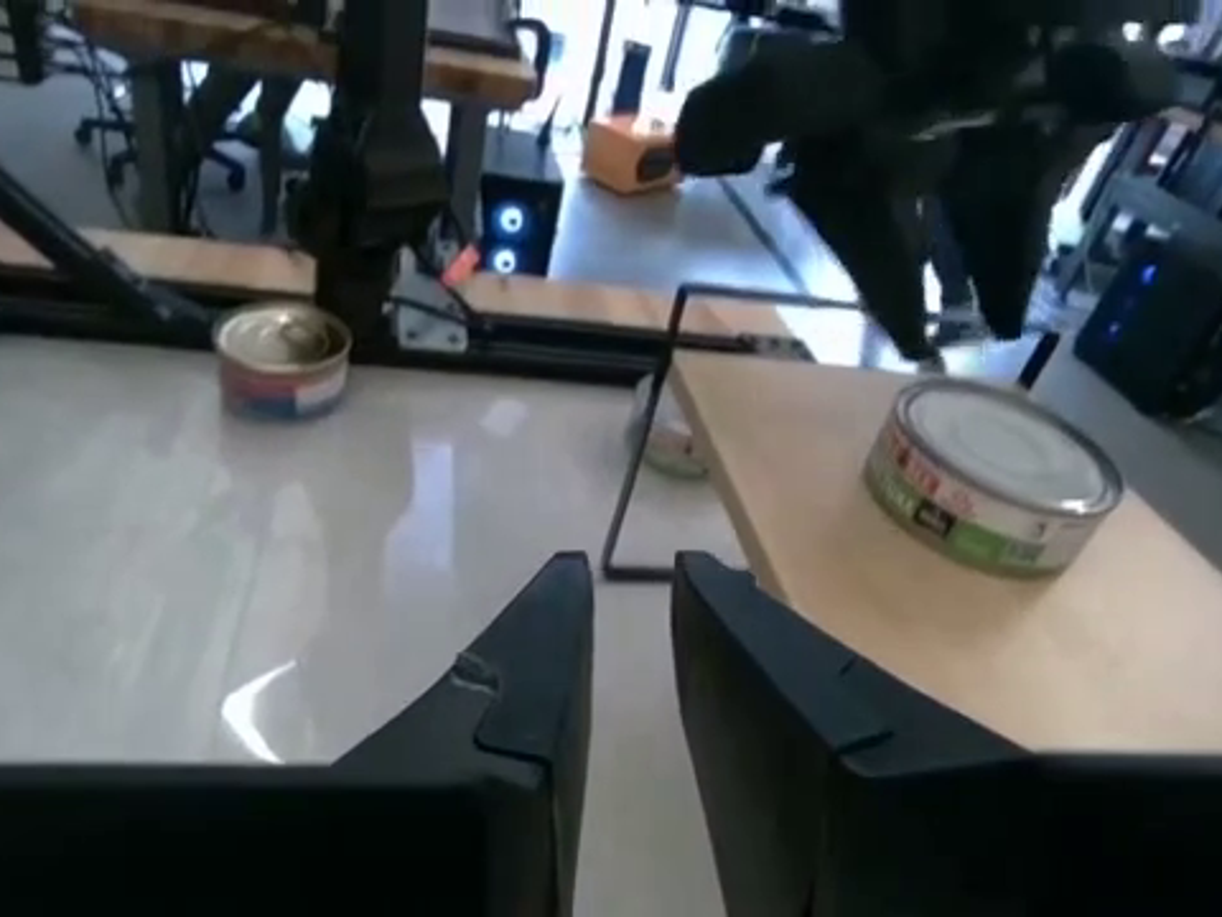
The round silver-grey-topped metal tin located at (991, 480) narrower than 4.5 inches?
Yes.
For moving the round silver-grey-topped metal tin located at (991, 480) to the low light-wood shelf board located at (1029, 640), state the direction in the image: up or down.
Down.
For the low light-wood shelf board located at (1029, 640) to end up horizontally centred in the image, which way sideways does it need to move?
Left.
